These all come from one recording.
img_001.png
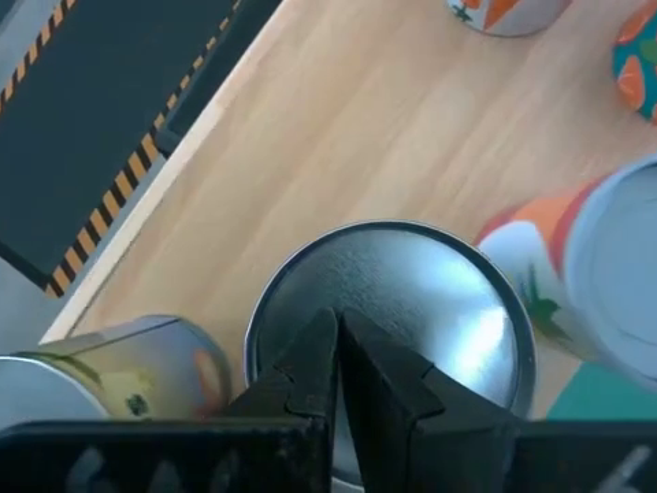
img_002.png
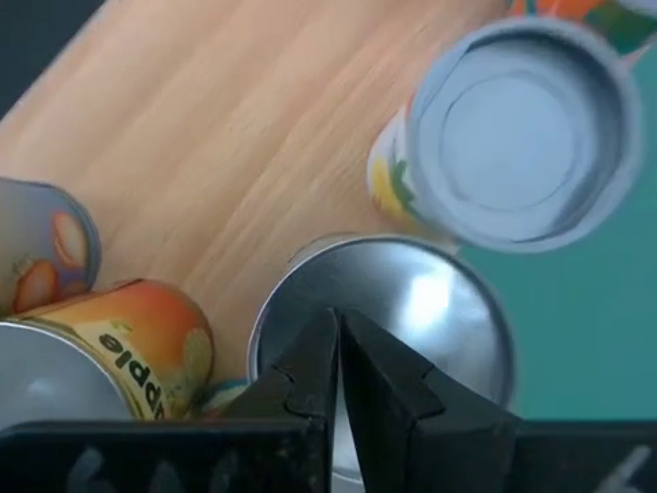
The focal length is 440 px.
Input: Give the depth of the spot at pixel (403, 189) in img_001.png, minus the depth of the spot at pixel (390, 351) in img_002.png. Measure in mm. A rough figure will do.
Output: 122 mm
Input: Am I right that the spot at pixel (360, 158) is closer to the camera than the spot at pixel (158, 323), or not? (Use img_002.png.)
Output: no
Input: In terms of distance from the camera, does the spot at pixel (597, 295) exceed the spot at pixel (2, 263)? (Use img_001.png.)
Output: no
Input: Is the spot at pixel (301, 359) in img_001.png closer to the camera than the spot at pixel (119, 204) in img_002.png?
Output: yes
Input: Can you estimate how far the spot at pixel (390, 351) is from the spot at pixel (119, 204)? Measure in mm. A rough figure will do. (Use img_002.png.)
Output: about 165 mm
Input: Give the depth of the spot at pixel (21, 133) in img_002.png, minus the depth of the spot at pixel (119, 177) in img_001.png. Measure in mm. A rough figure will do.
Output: -995 mm
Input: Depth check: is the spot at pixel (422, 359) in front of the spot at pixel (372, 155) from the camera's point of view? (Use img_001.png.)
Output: yes
